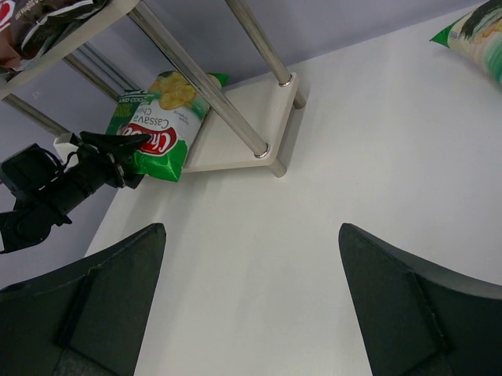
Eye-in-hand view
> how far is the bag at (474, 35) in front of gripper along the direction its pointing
Roughly 32.1 centimetres
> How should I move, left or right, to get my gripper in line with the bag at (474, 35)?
Right
